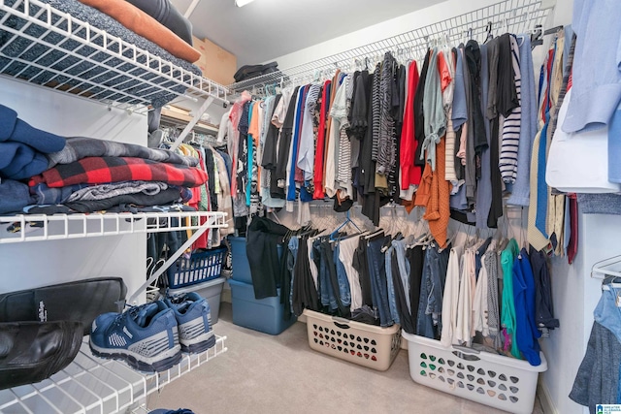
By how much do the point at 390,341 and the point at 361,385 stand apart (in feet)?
0.98

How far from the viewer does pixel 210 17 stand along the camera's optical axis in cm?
222

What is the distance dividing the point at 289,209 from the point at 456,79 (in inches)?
51.4

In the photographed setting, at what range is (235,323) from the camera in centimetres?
230

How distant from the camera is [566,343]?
1194mm

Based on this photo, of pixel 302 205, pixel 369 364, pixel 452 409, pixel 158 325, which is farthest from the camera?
pixel 302 205

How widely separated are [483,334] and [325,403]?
868 mm

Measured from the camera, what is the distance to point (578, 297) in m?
1.07

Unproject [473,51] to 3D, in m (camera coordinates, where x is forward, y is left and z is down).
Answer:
(1.38, -0.80, -0.76)

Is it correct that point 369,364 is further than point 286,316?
No

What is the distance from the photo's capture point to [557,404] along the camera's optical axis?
127cm

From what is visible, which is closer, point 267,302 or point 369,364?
point 369,364

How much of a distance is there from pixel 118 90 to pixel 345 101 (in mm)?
1158

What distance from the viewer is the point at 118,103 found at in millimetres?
950

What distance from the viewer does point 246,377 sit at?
1.63 meters

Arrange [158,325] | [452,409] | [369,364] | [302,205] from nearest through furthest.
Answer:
[158,325] → [452,409] → [369,364] → [302,205]

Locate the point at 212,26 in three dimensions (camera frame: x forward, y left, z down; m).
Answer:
(2.33, 0.81, -1.49)

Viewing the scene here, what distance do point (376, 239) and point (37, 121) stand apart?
5.26ft

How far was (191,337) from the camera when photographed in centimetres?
70

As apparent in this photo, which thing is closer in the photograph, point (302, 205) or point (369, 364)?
point (369, 364)

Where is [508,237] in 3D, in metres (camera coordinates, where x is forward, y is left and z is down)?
(1.73, -1.21, 0.18)

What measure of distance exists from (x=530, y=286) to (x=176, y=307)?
1512mm

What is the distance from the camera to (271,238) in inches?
84.2
